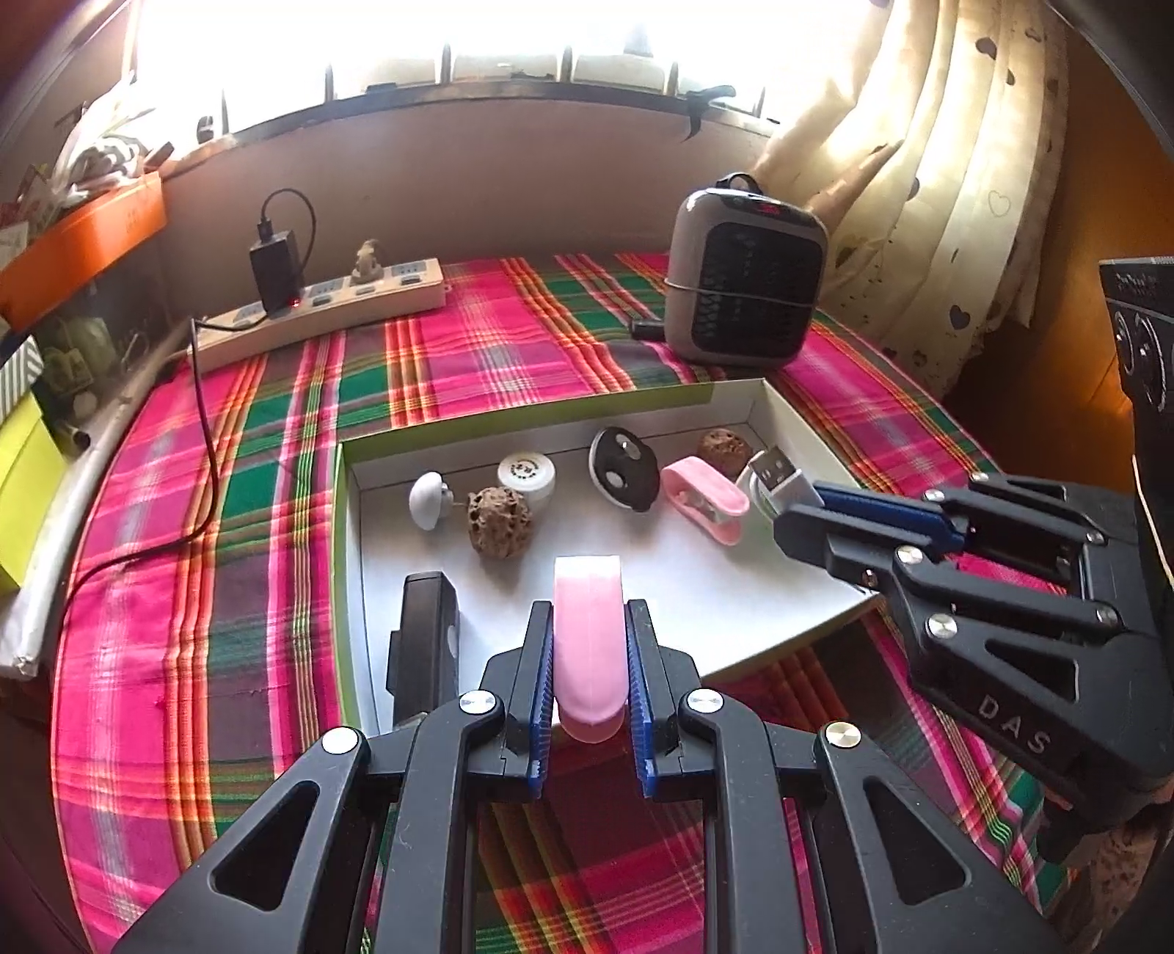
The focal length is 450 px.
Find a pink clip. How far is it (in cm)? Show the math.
Position in the image: (698, 492)
Edges: (689, 519), (723, 475)
Span in the image = sqrt((723 - 689)^2 + (519 - 475)^2) = 56 px
Real span: about 2.7 cm
Distance = focal length * real span / span in the image = 450 * 2.7 / 56 = 21.7 cm
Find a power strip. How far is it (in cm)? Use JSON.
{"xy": [413, 286], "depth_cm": 33.8}
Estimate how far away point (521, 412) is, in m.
0.218
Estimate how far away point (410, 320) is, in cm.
34.4
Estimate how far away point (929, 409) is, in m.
0.347
